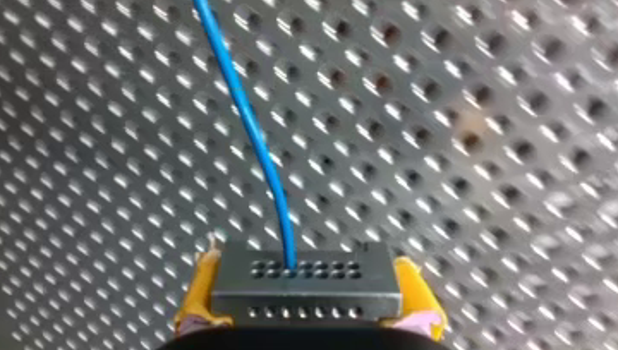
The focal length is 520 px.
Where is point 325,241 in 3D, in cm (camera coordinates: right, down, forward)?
(0.8, 3.2, 25.2)

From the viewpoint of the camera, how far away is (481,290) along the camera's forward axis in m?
0.235

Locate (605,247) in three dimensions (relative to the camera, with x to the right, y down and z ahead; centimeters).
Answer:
(12.0, 3.0, 21.1)

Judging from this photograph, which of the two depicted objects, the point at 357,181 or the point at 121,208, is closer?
the point at 357,181

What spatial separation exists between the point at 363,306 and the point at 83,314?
27.7 cm

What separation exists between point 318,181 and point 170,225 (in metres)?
0.091

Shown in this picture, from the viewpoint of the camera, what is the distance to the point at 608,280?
0.705 ft

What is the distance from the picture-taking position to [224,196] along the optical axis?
261mm

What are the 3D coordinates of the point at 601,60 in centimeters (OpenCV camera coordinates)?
(10.4, -4.1, 18.9)

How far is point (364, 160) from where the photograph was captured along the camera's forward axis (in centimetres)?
23.0

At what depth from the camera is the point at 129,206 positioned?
0.929 ft

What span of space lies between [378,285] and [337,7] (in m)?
0.136

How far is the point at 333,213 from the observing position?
244 millimetres

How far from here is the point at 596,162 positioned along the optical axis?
0.659 feet

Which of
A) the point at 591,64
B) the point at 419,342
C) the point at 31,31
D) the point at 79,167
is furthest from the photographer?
the point at 79,167

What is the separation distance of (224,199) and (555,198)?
15.3 centimetres

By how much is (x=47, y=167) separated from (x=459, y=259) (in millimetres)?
228

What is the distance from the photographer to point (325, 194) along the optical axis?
9.54 inches

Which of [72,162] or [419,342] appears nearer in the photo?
[419,342]

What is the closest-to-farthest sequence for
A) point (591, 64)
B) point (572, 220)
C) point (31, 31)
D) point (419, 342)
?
1. point (419, 342)
2. point (591, 64)
3. point (572, 220)
4. point (31, 31)

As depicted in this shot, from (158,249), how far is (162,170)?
0.051 meters

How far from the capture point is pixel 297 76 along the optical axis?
22.9 centimetres

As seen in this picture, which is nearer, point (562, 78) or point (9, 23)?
point (562, 78)
